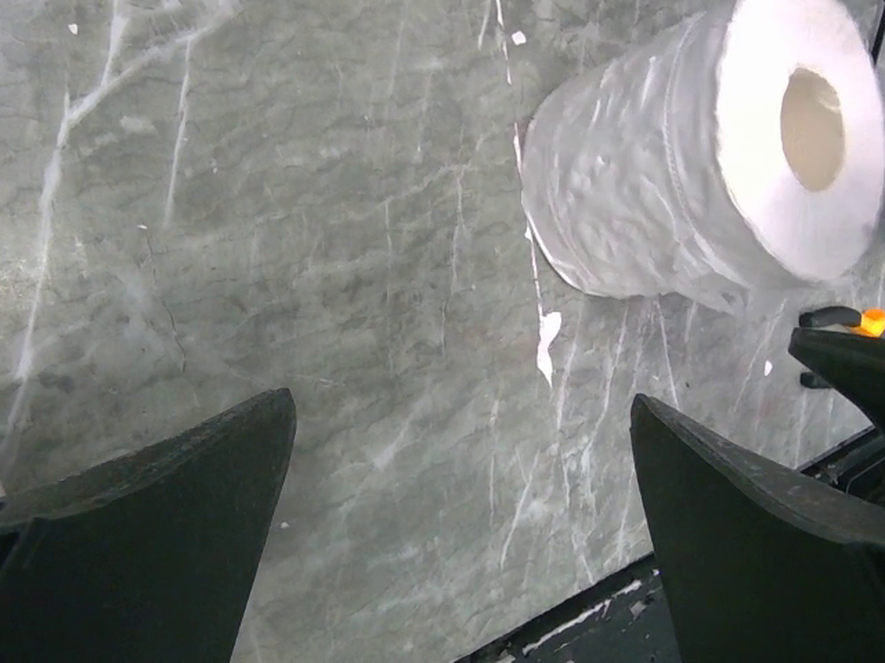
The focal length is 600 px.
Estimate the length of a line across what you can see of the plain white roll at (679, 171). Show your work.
Real size ≈ 14.0 cm
Opposite edges: (529, 218), (883, 109)
Size in the image = √((883 − 529)² + (218 − 109)²) = 370 px
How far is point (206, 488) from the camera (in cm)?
10.2
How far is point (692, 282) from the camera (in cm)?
21.7
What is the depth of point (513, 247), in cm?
25.8
